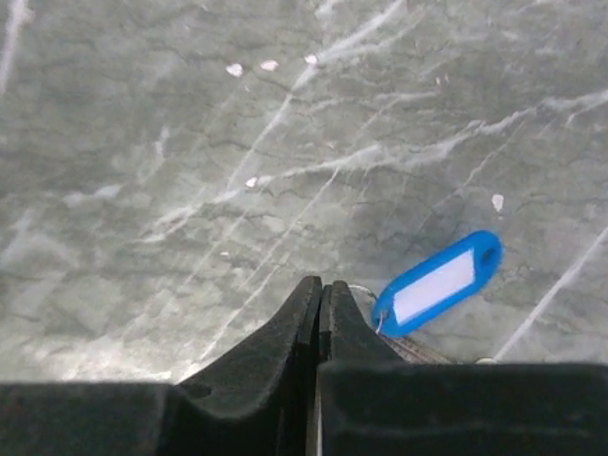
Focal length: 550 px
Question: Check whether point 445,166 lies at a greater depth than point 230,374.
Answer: Yes

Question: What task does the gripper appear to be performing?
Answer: Reaching for a tagged key

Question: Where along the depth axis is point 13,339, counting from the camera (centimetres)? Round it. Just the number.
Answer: 19

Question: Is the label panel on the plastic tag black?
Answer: No, the label panel on the tag is white.

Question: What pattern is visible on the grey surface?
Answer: Pale, marble-like veining

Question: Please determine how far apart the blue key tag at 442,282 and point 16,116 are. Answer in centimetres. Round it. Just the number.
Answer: 14

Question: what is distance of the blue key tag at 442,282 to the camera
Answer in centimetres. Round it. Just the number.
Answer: 17

